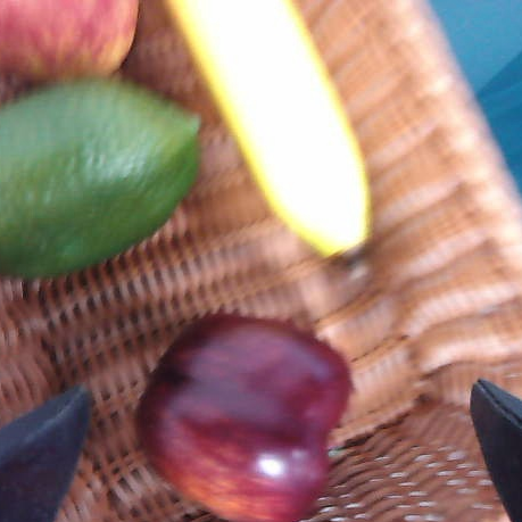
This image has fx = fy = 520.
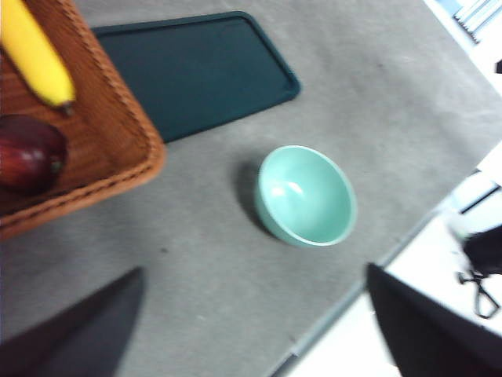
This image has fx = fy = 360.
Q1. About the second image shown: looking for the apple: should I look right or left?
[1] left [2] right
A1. 1

